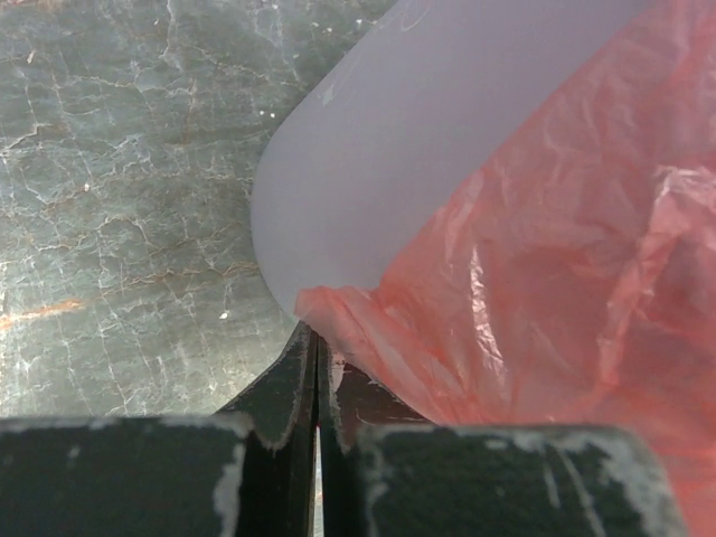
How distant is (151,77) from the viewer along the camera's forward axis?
0.272 m

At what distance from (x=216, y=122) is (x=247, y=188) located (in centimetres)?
4.4

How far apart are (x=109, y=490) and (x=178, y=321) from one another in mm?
266

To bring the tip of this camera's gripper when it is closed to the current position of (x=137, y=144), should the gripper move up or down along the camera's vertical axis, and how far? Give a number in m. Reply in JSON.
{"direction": "up", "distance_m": 0.090}

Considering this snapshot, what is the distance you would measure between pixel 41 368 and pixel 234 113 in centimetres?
18.3

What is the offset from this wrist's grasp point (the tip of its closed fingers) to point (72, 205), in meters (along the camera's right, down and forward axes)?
(-0.143, -0.053, 0.102)

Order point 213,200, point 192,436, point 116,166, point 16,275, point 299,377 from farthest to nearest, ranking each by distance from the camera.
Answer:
1. point 213,200
2. point 116,166
3. point 16,275
4. point 299,377
5. point 192,436

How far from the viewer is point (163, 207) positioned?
0.904ft

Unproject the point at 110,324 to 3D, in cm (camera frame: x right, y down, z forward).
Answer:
(-13.9, 3.2, 26.0)

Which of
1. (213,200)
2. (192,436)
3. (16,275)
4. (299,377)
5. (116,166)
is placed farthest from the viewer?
(213,200)

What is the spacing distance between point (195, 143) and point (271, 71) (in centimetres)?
7.2

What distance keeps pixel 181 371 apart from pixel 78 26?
202 millimetres

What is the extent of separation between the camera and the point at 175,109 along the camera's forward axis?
0.915 ft

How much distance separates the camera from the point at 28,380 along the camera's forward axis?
0.787 ft

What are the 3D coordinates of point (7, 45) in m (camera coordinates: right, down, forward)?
(-0.182, -0.116, 0.236)

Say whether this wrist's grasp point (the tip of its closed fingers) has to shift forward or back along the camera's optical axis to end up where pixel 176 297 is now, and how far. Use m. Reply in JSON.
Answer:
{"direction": "forward", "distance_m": 0.130}

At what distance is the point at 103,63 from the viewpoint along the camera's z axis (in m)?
0.259

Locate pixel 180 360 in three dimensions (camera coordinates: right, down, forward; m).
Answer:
(-0.105, 0.055, 0.280)

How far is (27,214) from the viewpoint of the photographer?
0.240 meters

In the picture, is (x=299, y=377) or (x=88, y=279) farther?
(x=88, y=279)

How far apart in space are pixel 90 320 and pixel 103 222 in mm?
55

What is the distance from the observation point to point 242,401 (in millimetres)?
84

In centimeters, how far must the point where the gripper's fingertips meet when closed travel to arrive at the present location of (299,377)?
5.2

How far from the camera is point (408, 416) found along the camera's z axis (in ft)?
0.252

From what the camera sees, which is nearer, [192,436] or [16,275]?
[192,436]

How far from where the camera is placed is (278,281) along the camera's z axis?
293 mm

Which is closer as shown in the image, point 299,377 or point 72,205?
point 299,377
